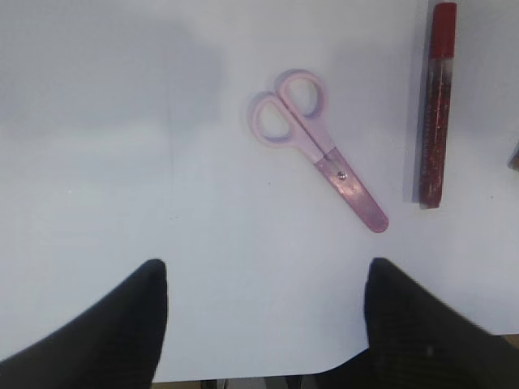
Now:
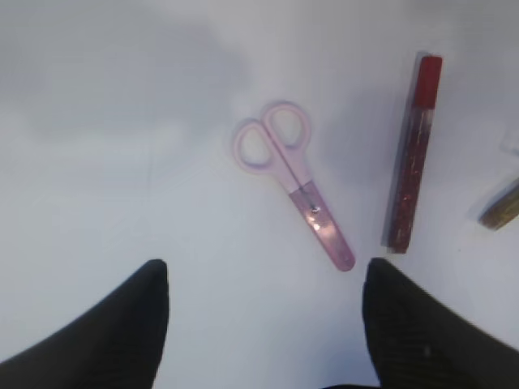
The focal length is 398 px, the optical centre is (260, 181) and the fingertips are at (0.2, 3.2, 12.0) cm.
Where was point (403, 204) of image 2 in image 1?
[431, 159]
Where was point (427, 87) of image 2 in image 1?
[443, 37]
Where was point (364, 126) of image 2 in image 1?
[382, 85]
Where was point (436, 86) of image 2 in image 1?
[453, 33]
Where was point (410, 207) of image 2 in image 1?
[439, 161]
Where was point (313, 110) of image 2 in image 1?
[328, 75]
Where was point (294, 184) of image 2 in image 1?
[318, 153]
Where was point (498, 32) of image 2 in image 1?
out of view
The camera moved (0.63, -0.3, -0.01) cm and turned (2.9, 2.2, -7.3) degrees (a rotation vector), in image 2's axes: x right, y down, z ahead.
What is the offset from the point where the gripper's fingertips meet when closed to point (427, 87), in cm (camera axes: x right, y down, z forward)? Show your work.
Match in image 1: (443, 37)
Lens distortion: small, but the parallax is too slight for a reliable depth
Estimated depth: about 25.7 cm
Right of the camera = (x - centre x) * depth / focal length = (427 - 260) * 25.7 / 398 = 10.8 cm
Down from the camera = (y - centre y) * depth / focal length = (87 - 181) * 25.7 / 398 = -6.1 cm
From the fingertips = (right, down, depth) - fingertips = (10.8, -6.1, 25.7) - (0.2, 3.2, 12.0) = (10.6, -9.3, 13.7) cm
Would the fingertips close on that exact spot? no
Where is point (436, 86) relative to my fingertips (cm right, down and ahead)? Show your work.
Match in image 1: (453, 33)
Lens distortion: small, but the parallax is too slight for a reliable depth
Estimated depth: about 25.7 cm
Right of the camera = (x - centre x) * depth / focal length = (436 - 260) * 25.7 / 398 = 11.4 cm
Down from the camera = (y - centre y) * depth / focal length = (86 - 181) * 25.7 / 398 = -6.1 cm
From the fingertips = (right, down, depth) - fingertips = (11.4, -6.1, 25.7) - (0.2, 3.2, 12.0) = (11.2, -9.3, 13.7) cm
Would the fingertips close on that exact spot? no
